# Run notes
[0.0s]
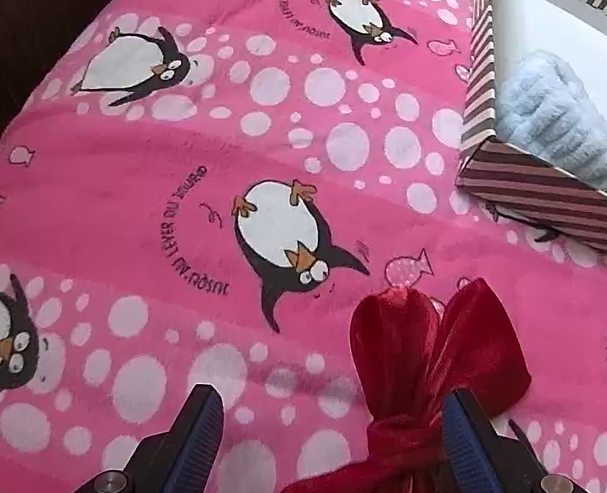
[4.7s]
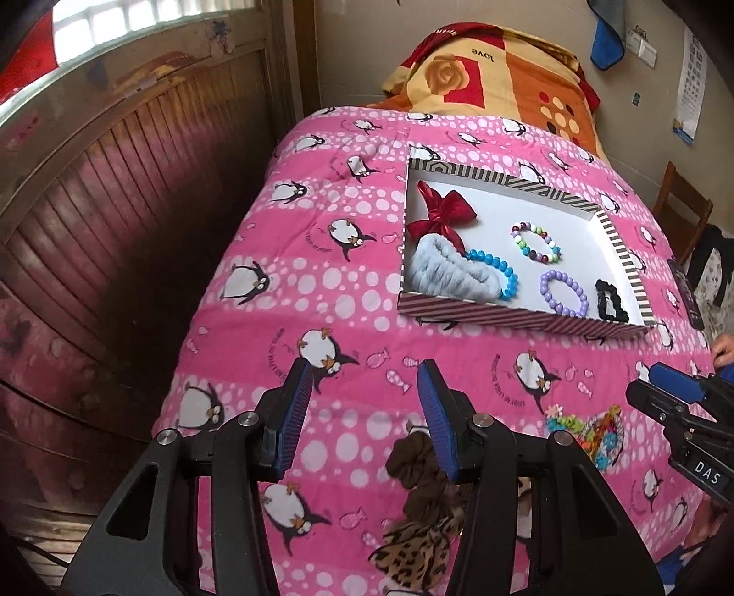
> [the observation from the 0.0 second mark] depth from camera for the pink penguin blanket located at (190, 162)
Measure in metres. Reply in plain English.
Approximately 0.169 metres.
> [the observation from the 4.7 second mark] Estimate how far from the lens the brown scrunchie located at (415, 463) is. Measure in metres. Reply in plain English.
Depth: 0.166 metres.
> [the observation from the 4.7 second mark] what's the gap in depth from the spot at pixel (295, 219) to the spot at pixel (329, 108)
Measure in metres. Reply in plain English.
The gap is 0.160 metres.
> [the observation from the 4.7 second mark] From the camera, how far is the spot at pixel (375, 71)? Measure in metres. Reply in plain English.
It's about 0.598 metres away.
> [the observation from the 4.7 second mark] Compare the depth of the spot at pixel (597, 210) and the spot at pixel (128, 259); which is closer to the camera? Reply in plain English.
The closer one is the spot at pixel (128, 259).
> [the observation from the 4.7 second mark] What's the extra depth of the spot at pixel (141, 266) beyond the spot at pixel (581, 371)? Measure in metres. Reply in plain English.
by 0.062 metres
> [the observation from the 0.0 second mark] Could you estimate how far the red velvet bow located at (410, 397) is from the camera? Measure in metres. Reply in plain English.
Its depth is about 0.124 metres.
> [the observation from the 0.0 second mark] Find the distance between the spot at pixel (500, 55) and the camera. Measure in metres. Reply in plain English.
Depth: 0.230 metres.
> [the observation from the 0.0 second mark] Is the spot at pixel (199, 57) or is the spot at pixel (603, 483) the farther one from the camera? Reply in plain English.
That would be the spot at pixel (199, 57).
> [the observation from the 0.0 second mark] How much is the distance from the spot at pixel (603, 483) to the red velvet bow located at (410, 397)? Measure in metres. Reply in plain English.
~0.106 metres
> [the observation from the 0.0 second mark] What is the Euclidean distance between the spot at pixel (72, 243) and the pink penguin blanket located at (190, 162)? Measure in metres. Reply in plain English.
Straight line: 0.054 metres.
